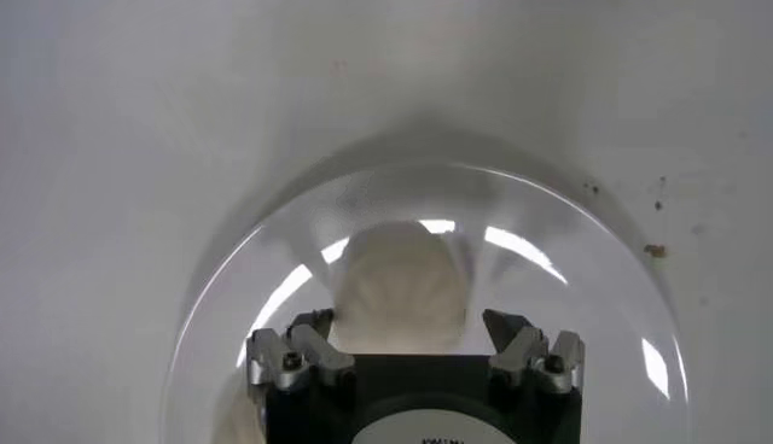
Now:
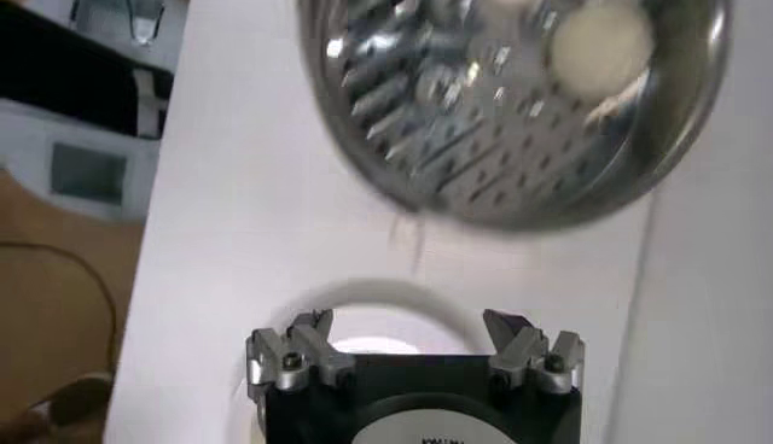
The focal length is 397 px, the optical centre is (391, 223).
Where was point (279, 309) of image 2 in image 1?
[229, 222]
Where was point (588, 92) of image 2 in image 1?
out of view
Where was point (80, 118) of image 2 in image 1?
out of view
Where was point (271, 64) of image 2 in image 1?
out of view
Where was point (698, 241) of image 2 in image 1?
out of view
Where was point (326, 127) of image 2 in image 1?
out of view
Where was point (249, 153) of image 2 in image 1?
out of view
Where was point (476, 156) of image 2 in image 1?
out of view
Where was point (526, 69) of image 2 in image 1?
out of view
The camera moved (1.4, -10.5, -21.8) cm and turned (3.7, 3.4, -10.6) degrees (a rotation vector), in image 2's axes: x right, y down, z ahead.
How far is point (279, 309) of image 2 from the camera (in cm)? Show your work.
In image 1: (229, 222)
Lens distortion: small
Without the rotation = (229, 222) rotated by (-3.7, -3.4, 10.6) degrees = (202, 215)
Disparity in y = 215 - 309 = -94 px
Pixels from centre = 215 - 223 = -8 px
Depth = (focal length * move down - pixels from centre * move ahead) / disparity = (397 * (-10.5) - (-8) * (-21.8)) / (-94) = (-4168.5 - 174.4) / (-94) = -4342.9 / (-94) = 46.2 cm
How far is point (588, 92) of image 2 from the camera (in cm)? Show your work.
In image 1: out of view, so can't triangulate
Estimated depth: about 32.3 cm
